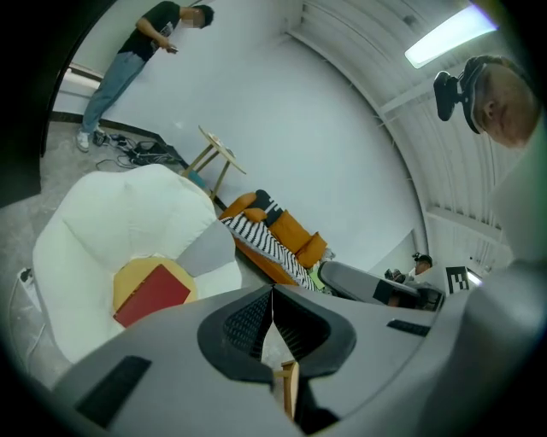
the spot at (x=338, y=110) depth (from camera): 1.37 m
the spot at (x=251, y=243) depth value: 1.18 m
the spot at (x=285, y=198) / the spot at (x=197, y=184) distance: 1.10 m
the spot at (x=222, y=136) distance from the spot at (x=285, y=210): 1.34 m
